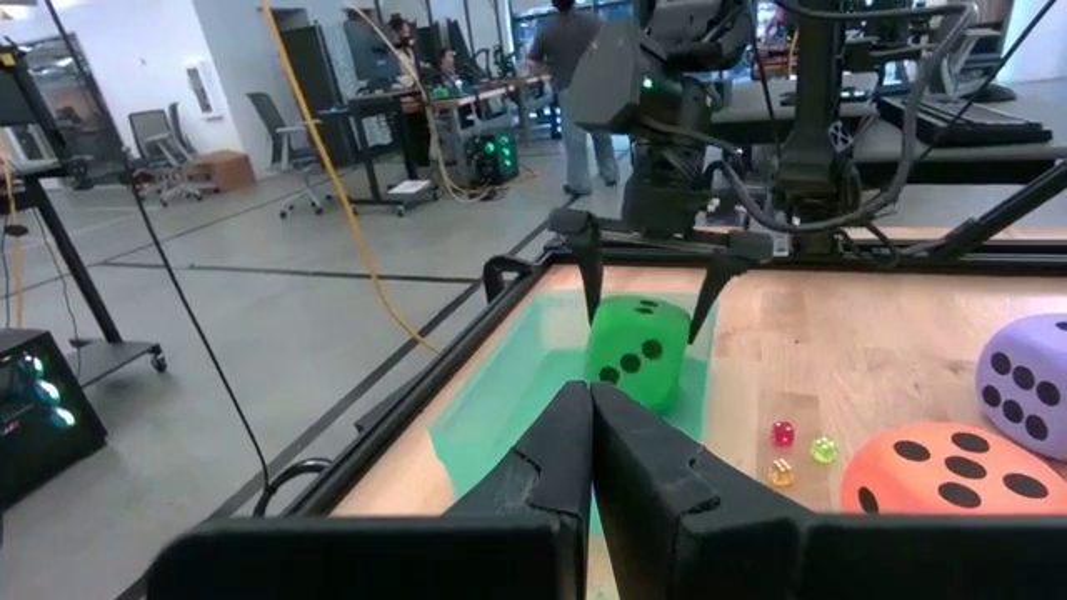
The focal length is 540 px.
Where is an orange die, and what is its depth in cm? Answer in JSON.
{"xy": [936, 467], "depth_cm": 27.6}
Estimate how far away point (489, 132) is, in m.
4.646
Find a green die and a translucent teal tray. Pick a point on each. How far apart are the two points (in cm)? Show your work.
Green die: pixel (639, 334), depth ≈ 44.0 cm
Translucent teal tray: pixel (536, 360), depth ≈ 54.3 cm
Difference across the image ≈ 9.0 cm
Depth difference = 54.3 - 44.0 = 10.3 cm
Total distance = √(difference across the image² + depth difference²) = √(9.0² + 10.3²) = 13.7 cm
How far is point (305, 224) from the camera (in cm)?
443.6
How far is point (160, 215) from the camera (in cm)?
517.1
